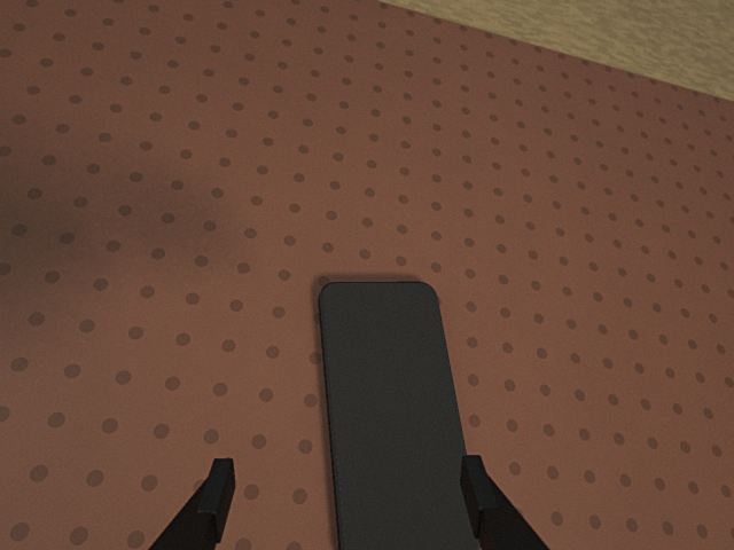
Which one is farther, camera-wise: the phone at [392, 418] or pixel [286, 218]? pixel [286, 218]
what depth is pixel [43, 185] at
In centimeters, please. 29
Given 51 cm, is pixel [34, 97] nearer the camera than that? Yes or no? yes
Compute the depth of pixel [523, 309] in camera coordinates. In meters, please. 0.33
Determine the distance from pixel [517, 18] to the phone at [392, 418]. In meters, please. 2.14
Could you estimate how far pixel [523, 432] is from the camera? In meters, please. 0.29
